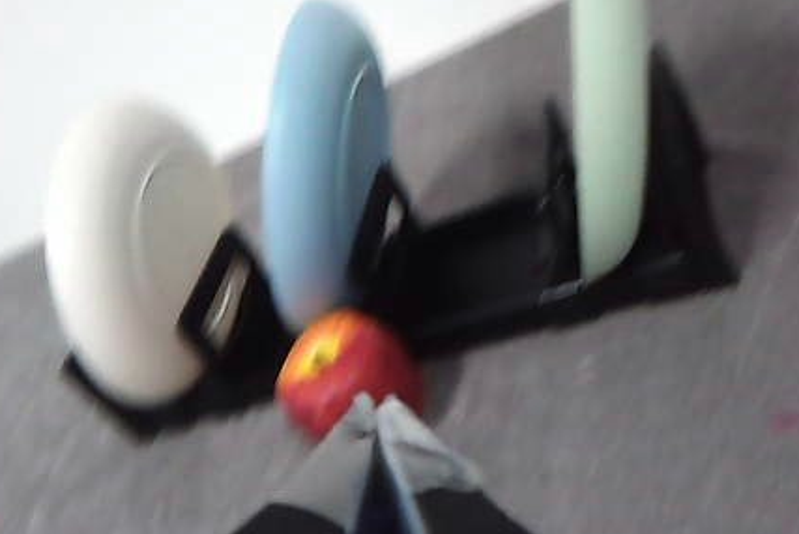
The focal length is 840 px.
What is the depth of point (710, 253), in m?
0.39
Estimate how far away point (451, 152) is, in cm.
64.8
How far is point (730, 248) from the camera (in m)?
0.42
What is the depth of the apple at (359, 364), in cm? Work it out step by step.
True size ≈ 6.9 cm
Edges: (275, 390), (406, 351)
Size in pixels = √((406 - 275)² + (390 - 351)²) = 137 px
Distance from the camera = focal length · true size / size in pixels = 840 · 6.9 / 137 = 42.3 cm
